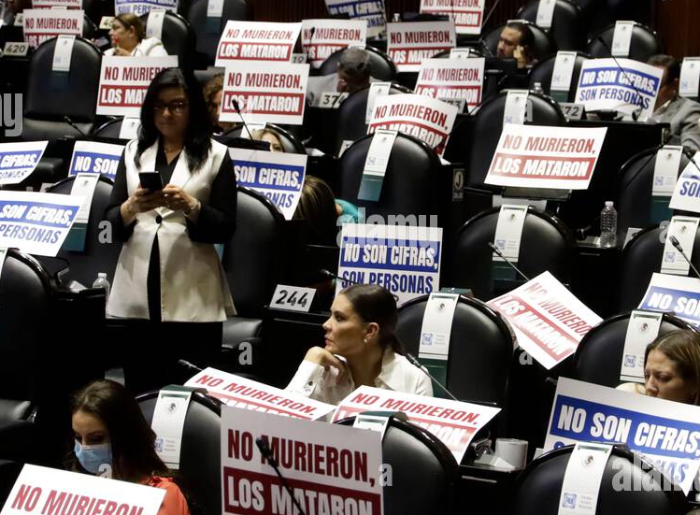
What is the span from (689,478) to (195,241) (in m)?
2.11

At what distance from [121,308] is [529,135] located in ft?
6.24

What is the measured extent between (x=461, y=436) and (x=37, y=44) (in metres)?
6.64

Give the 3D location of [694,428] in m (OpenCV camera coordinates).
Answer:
(0.81, 0.40, 3.56)

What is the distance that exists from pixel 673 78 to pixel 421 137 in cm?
154

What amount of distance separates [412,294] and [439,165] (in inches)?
53.5

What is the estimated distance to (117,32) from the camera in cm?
854

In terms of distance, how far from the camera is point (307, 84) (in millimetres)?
7604

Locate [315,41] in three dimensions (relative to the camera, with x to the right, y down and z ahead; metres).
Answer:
(-0.21, -1.34, 9.59)

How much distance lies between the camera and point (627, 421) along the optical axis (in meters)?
3.67

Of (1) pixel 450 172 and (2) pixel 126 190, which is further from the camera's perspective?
(1) pixel 450 172

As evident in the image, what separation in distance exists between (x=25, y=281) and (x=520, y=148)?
217cm

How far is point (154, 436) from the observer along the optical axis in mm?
3654

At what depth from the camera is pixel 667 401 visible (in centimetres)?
366

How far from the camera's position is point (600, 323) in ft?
14.5

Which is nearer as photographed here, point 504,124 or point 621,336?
point 621,336

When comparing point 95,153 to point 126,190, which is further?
point 95,153

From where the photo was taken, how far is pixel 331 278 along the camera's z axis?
533 centimetres

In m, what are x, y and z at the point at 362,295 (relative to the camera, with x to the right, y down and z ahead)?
(0.03, 0.10, 4.19)

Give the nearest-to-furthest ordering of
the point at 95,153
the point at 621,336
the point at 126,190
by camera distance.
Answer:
the point at 621,336, the point at 126,190, the point at 95,153

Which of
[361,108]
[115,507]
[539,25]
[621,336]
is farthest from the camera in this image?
[539,25]

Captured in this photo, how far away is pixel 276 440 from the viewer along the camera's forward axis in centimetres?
325

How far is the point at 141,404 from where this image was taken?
12.9 feet
